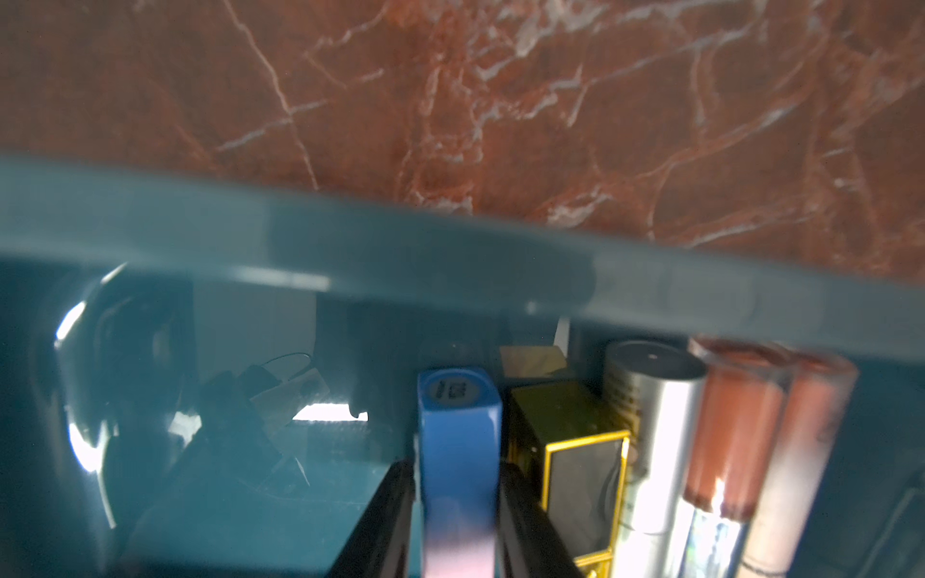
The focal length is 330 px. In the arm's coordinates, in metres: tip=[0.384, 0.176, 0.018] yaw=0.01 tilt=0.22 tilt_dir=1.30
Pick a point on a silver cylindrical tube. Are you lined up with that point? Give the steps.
Silver cylindrical tube: pixel (653, 376)
Where the gripper would land: (453, 475)
Gap right in the image ≈ 0.047 m
Gap up in the image ≈ 0.036 m
Image right, in the arm's axes = (cos(yaw), sin(yaw)) = (cos(0.01), sin(0.01)) = (1.000, 0.010)
Image up, in the arm's axes = (-sin(yaw), cos(yaw)) = (-0.010, 1.000)
Move = gap right · image right + gap up · image up = 0.047 · (1.000, 0.010) + 0.036 · (-0.010, 1.000) = (0.047, 0.036) m
Target = tip + move = (0.384, 0.176) + (0.047, 0.036) = (0.431, 0.212) m
Distance to move = √(0.047² + 0.036²) = 0.059 m
Lined up (within 0.02 m)? 0.059 ≥ 0.02, so no
